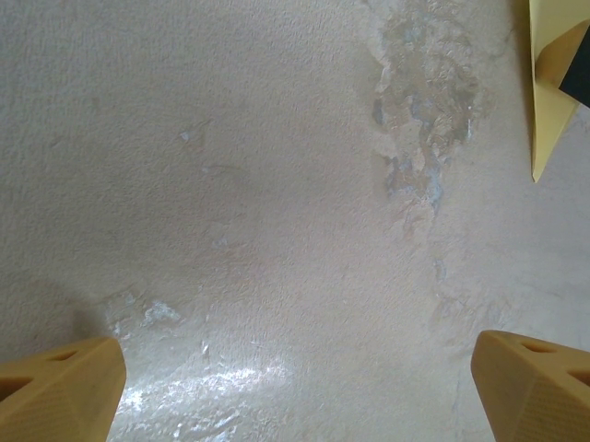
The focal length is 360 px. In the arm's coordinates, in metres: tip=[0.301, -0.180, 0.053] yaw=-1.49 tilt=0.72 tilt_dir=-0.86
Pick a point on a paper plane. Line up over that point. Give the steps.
Paper plane: at (546, 101)
Going straight down, the gripper lands at: (231, 312)
Gap right in the picture ≈ 0.208 m
Gap up in the picture ≈ 0.102 m
Picture right, in the arm's axes = (cos(yaw), sin(yaw)) = (cos(-1.49), sin(-1.49)) = (0.081, -0.997)
Picture up, in the arm's axes = (-sin(yaw), cos(yaw)) = (0.997, 0.081)
Move = gap right · picture right + gap up · picture up = 0.208 · (0.081, -0.997) + 0.102 · (0.997, 0.081) = (0.119, -0.199) m
New position = tip + move = (0.301, -0.180) + (0.119, -0.199) = (0.420, -0.379) m
Length of the move = √(0.119² + (-0.199)²) = 0.232 m
Already lined up (within 0.02 m)? 0.232 ≥ 0.02, so no
